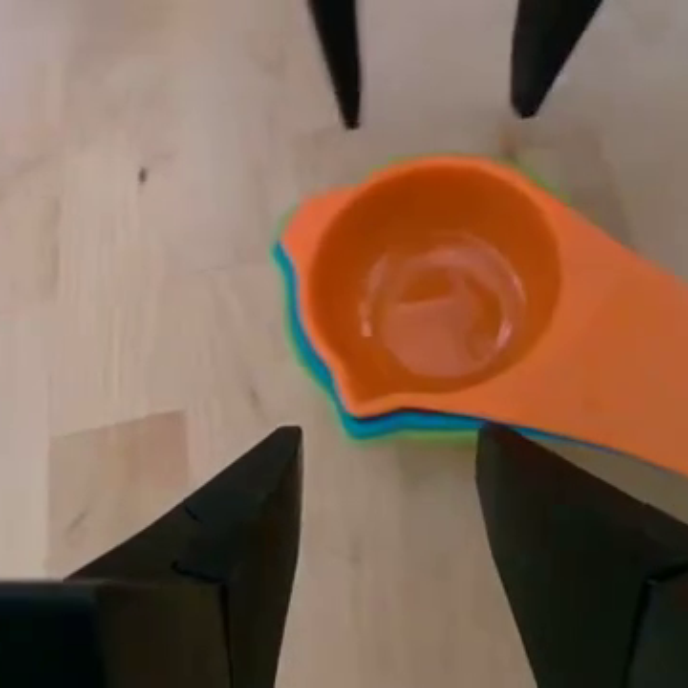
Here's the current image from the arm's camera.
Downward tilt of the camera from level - 65°
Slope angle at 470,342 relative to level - 11°
